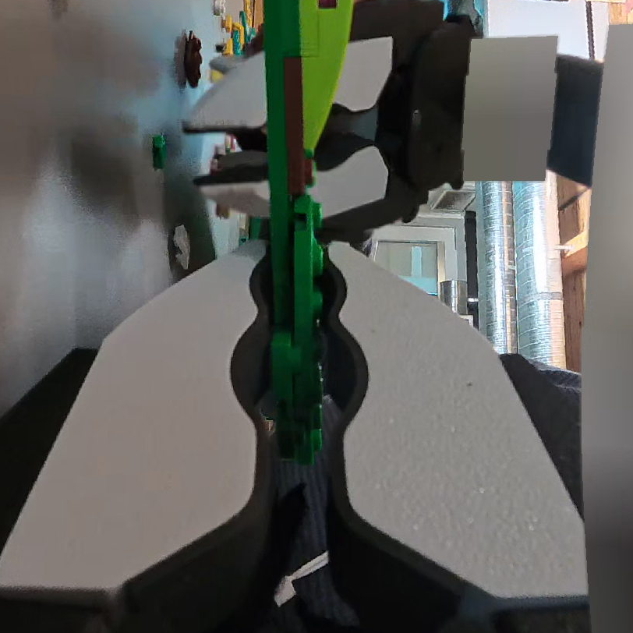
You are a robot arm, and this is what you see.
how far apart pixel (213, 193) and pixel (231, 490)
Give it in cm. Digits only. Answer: 16.5
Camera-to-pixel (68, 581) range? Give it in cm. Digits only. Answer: 6.4
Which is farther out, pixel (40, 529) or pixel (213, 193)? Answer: pixel (213, 193)
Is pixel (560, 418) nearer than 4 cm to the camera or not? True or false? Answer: False
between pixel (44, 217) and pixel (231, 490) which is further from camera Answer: pixel (44, 217)
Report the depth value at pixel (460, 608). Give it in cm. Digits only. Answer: 6.6
